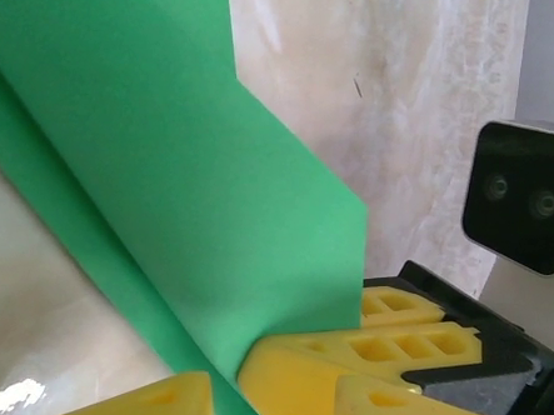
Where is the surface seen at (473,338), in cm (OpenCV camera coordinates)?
(4.9, 3.3, 12.2)

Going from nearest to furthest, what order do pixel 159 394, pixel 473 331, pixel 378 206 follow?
pixel 159 394
pixel 473 331
pixel 378 206

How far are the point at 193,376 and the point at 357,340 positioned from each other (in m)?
0.043

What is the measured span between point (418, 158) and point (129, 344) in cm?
20.6

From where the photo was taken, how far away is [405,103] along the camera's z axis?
245 mm

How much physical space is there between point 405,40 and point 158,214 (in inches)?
7.11

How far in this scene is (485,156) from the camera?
15.4cm

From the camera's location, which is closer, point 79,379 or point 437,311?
point 79,379

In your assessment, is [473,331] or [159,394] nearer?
[159,394]

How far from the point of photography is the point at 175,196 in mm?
95

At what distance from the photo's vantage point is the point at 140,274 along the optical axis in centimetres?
10.8

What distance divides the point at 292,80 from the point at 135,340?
0.300 ft

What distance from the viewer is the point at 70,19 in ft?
0.264

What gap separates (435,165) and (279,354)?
23.2 cm

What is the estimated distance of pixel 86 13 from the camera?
3.20 inches

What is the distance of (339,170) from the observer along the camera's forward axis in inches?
7.62

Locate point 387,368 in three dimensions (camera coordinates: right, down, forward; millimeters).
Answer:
(23, 34, 103)

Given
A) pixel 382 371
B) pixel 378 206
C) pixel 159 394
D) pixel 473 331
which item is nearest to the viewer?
pixel 159 394

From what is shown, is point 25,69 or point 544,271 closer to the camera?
point 25,69

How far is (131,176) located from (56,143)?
14 mm

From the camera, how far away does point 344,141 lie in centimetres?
19.4

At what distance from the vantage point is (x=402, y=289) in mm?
147

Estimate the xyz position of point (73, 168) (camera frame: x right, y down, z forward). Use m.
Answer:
(-0.037, -0.007, 0.089)
